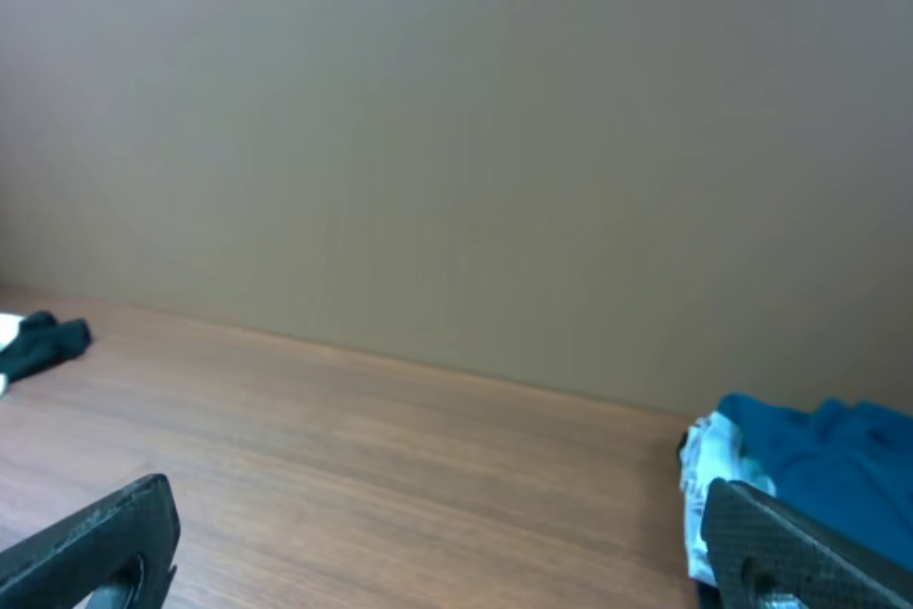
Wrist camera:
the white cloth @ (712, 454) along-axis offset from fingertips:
28.2 cm.
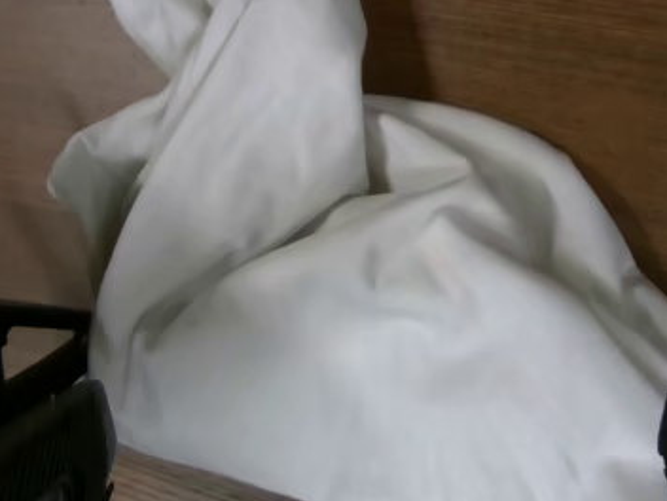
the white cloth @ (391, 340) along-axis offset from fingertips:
12.0 cm.
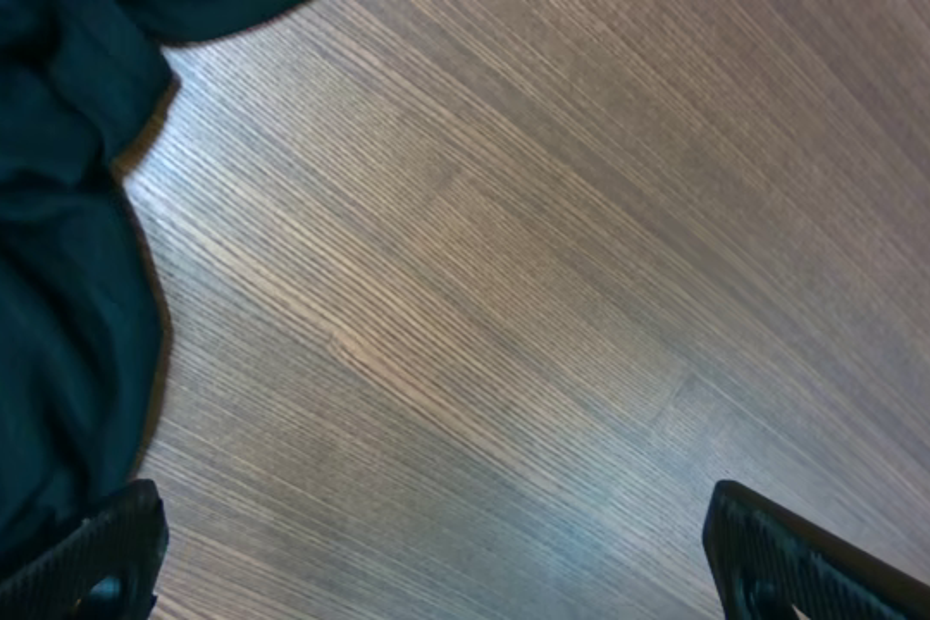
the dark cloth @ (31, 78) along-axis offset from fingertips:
13.5 cm.
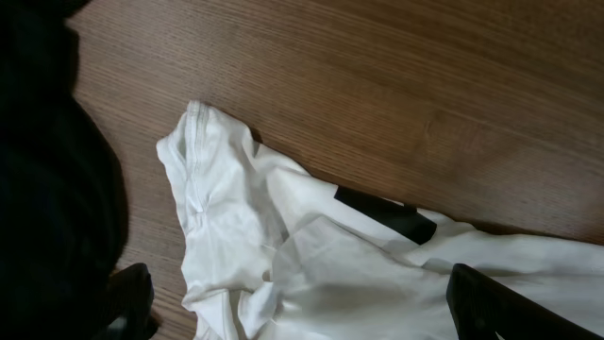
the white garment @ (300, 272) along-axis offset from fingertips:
11.7 cm.
